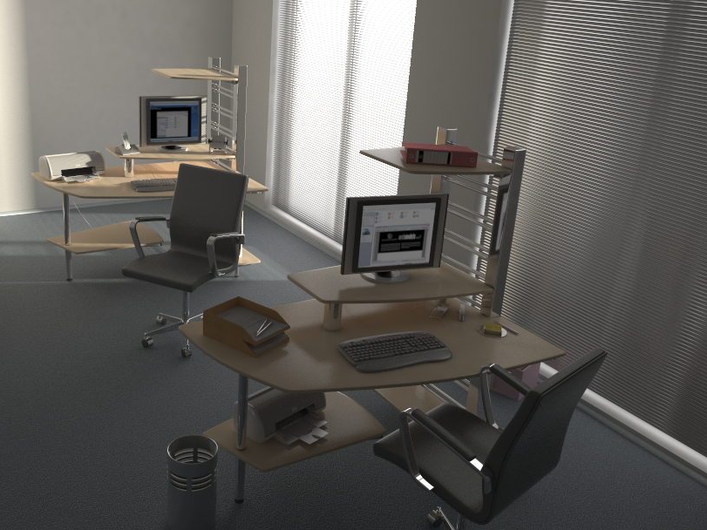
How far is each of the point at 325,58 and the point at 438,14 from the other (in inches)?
58.4

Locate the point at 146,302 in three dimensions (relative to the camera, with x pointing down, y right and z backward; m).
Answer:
(0.26, -1.45, -5.37)

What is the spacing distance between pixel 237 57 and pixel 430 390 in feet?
14.5

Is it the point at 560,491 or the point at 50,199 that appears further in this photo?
the point at 50,199

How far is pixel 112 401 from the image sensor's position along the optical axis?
13.6 feet

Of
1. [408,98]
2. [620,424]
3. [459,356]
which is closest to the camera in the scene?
[459,356]

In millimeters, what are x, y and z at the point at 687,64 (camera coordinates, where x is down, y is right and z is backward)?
(-968, 1604, -3762)

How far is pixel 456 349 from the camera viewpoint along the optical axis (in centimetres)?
345

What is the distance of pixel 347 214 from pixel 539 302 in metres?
1.77

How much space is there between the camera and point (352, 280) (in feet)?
12.1

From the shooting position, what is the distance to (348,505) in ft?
11.6

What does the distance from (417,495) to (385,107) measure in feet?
10.1

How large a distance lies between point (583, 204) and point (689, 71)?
36.3 inches

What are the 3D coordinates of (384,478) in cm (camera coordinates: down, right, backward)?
(102, 15, -375)

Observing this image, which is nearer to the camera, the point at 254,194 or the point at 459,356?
the point at 459,356

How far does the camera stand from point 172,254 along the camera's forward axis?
4885 mm

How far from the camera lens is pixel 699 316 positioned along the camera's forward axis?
3917mm

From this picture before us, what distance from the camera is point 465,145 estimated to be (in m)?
5.01

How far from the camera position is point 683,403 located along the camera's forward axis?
4.07 meters

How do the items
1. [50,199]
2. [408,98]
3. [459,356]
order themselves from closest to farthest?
[459,356]
[408,98]
[50,199]

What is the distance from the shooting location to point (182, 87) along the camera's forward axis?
7.38 meters

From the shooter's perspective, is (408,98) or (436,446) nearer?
(436,446)

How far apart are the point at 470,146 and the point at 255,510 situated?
8.76 ft
